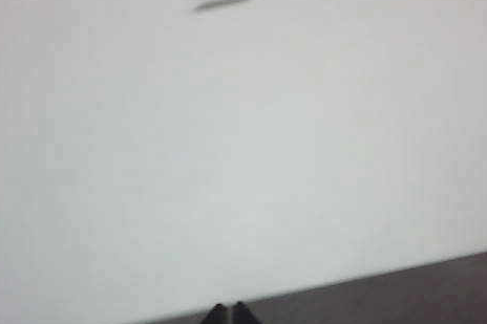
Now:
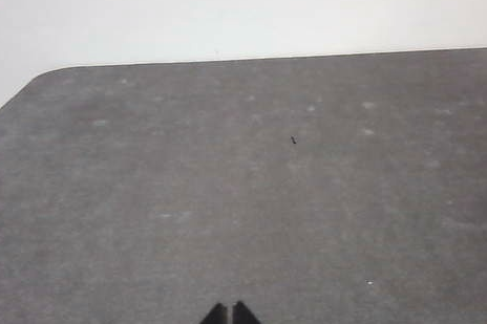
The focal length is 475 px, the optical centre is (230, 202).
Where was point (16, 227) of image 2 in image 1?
out of view
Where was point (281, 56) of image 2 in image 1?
[269, 300]
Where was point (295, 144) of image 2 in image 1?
out of view
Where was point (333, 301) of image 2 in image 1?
out of view
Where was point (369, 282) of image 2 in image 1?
out of view
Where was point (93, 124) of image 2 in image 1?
out of view
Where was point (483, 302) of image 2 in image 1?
out of view
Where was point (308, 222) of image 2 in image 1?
out of view
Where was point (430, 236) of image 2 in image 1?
out of view
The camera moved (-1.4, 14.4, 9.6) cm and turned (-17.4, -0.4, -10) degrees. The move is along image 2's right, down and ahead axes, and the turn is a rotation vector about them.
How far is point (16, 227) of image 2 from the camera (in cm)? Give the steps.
In image 1: out of view, so can't triangulate
Depth ~ 36.2 cm
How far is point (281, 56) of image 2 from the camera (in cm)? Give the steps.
In image 1: (269, 300)
Lens distortion: small
Without the rotation = (269, 300) rotated by (17.4, 0.4, 10) degrees = (267, 160)
Shift in y = 160 - 56 = 104 px
Pixels from centre = 160 - 202 = -42 px
Depth = (focal length * move down - pixels from centre * move ahead) / shift = (475 * 14.4 - (-42) * 9.6) / 104 = (6840 - (-403.2)) / 104 = 7243.2 / 104 = 69.6 cm
